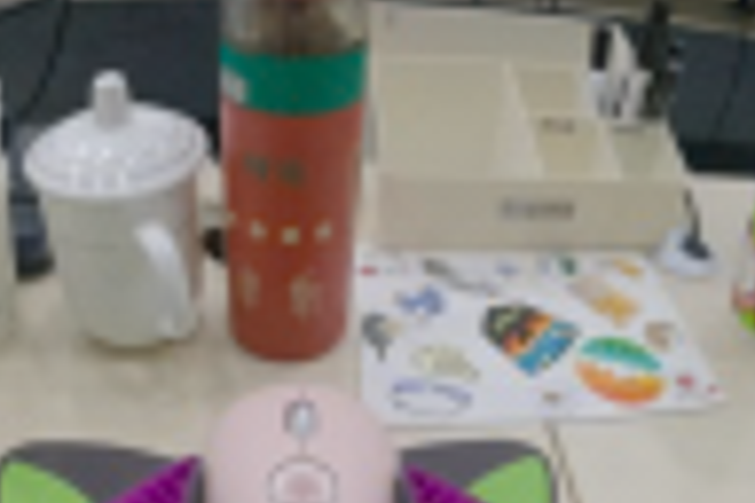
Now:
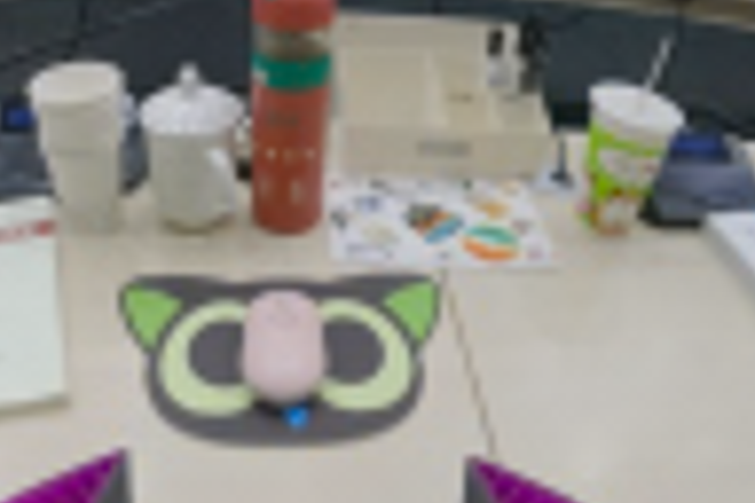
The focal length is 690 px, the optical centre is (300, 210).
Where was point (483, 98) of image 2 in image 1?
[591, 128]
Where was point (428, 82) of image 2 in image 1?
[509, 105]
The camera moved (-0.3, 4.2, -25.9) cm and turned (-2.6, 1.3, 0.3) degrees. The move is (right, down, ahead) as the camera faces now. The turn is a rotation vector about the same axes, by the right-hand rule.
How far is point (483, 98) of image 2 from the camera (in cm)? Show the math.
Match in image 1: (591, 128)
Lens distortion: too large to triangulate
Depth ≈ 71.0 cm
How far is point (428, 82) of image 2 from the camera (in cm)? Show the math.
Match in image 1: (509, 105)
Lens distortion: too large to triangulate
Depth ≈ 72.0 cm
